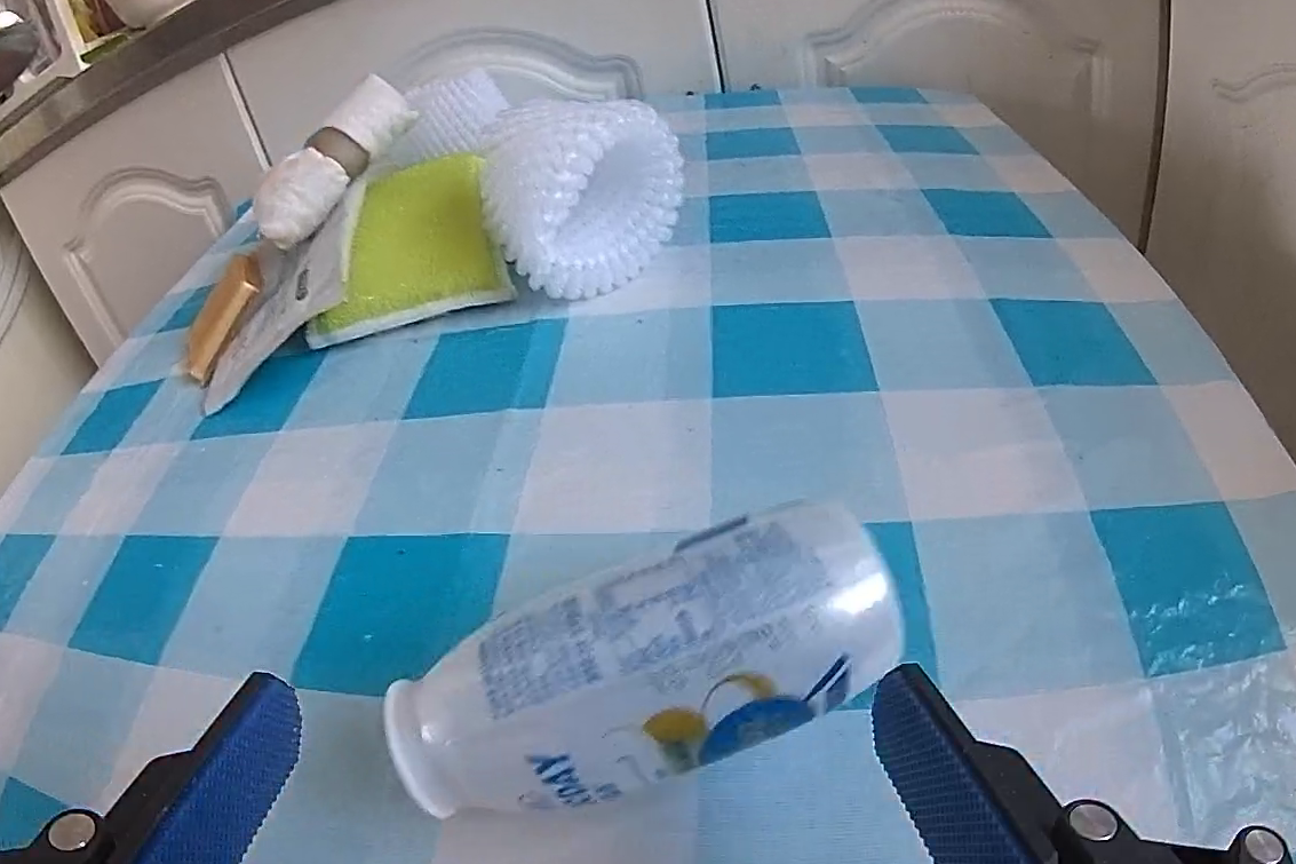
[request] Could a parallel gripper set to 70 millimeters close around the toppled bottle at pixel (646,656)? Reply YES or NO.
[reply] YES
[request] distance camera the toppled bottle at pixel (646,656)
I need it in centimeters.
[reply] 11.6 centimeters
